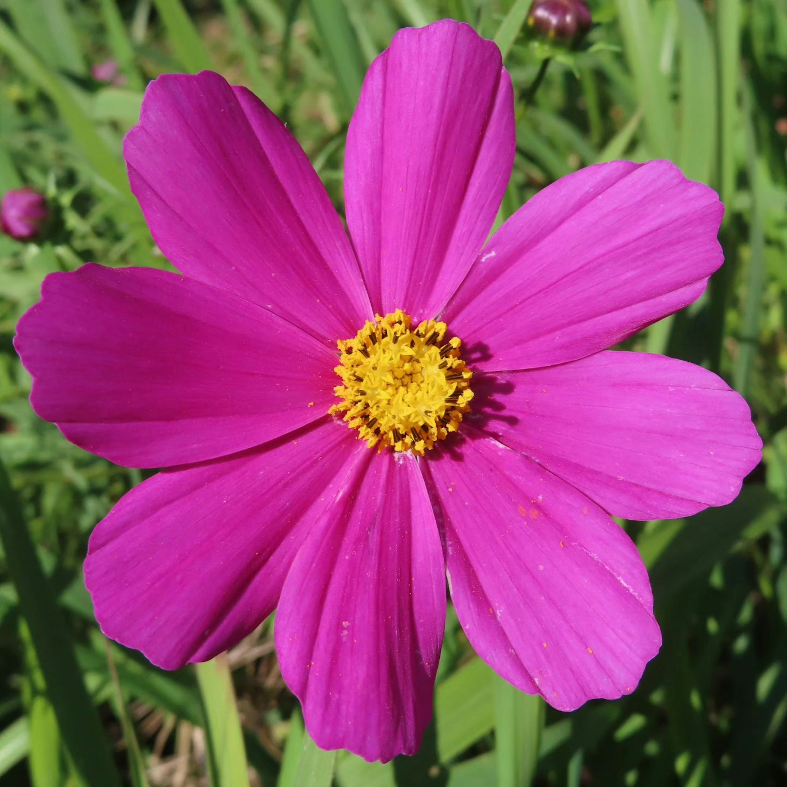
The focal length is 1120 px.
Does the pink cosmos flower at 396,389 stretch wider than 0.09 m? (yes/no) No.
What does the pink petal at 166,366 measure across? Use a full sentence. A grasp on the pink petal at 166,366 requires a jaw opening of about 0.018 m.
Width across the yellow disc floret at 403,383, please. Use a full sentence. The width of the yellow disc floret at 403,383 is 0.014 m.
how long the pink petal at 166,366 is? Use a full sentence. The longest visible dimension of the pink petal at 166,366 is 0.030 m.
